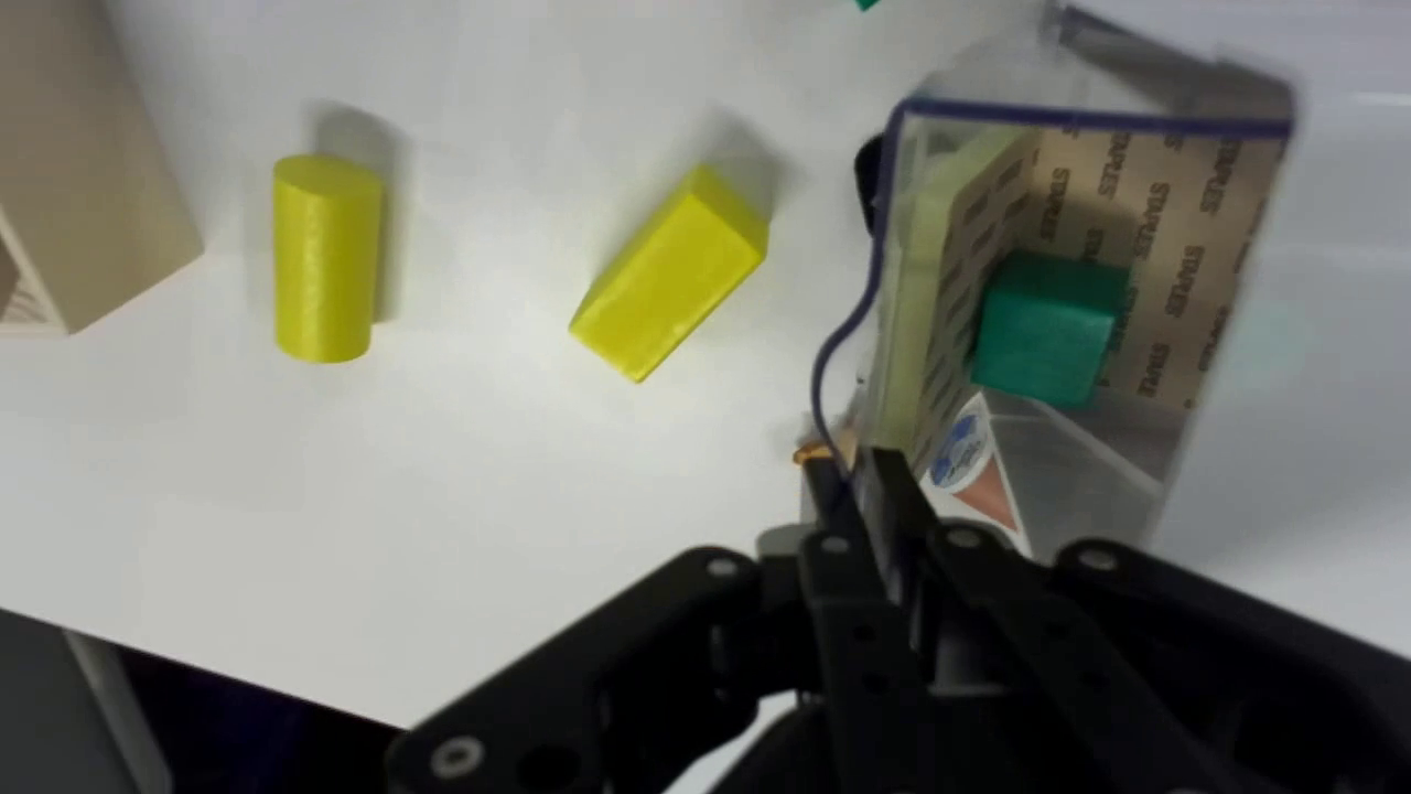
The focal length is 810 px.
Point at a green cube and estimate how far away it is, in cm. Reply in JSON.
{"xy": [1048, 326], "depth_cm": 20.8}
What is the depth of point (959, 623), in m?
0.111
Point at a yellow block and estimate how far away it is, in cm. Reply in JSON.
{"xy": [668, 274], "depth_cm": 23.9}
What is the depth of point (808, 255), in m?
0.262
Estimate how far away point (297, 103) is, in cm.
25.1
